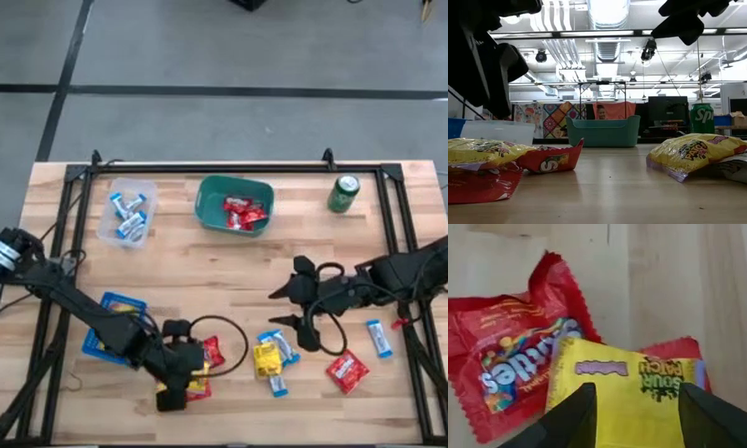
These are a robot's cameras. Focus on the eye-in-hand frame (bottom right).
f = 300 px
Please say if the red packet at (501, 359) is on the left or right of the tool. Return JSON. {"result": "left"}
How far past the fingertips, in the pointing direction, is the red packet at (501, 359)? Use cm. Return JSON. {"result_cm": 3.2}
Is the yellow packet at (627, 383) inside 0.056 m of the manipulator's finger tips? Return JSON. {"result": true}
